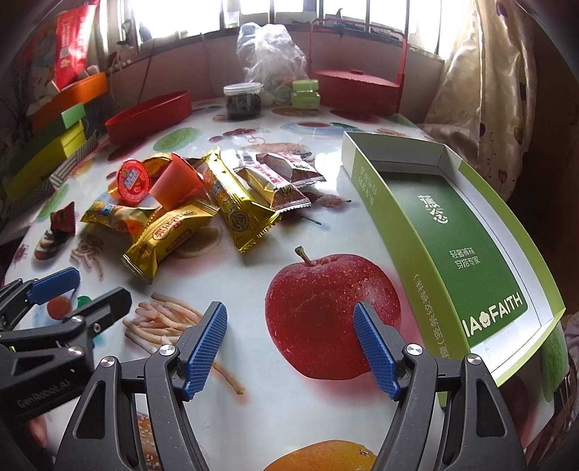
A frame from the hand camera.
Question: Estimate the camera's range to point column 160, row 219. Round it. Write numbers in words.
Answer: Fifteen centimetres.

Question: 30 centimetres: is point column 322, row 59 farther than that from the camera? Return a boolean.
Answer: True

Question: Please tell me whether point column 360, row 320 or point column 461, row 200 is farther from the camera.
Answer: Point column 461, row 200.

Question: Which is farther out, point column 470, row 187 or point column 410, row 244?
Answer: Point column 470, row 187.

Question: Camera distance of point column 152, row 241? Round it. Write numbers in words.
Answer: Fourteen centimetres.

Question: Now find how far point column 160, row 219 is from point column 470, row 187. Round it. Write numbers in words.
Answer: Thirty-one centimetres.

